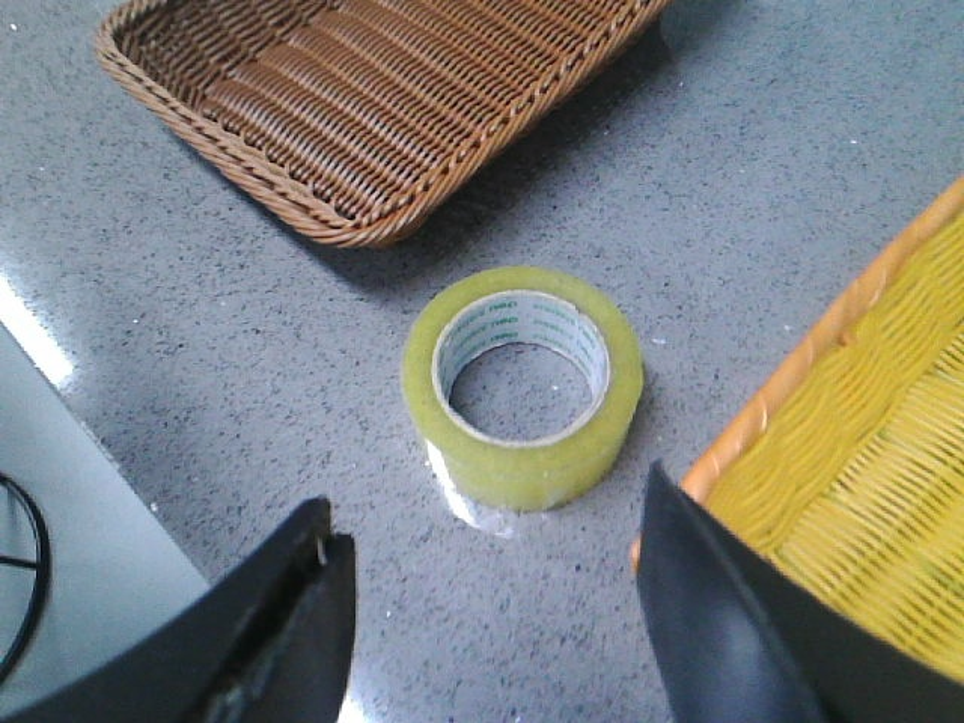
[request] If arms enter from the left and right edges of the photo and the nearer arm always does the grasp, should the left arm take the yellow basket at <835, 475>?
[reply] No
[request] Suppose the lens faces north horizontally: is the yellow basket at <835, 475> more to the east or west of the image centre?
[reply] East
